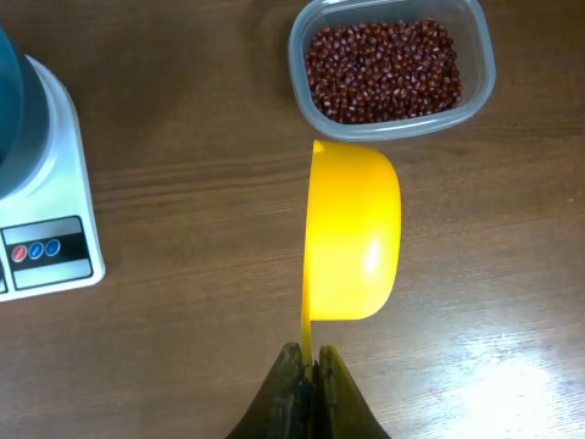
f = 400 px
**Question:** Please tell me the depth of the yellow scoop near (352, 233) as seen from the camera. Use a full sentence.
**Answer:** From where the picture was taken, the yellow scoop near (352, 233) is about 10.6 centimeters away.

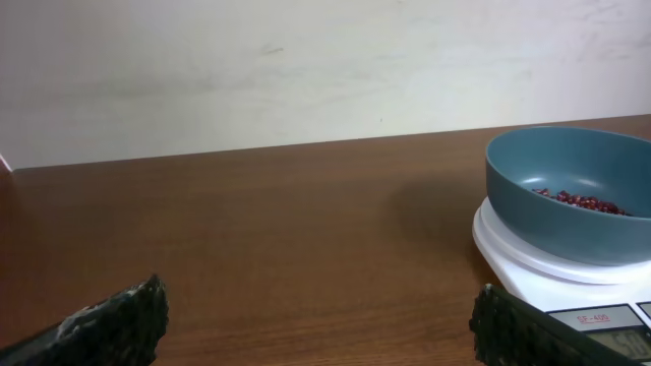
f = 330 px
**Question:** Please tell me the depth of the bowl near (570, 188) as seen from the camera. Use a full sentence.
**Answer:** From where the picture was taken, the bowl near (570, 188) is about 35.6 centimeters away.

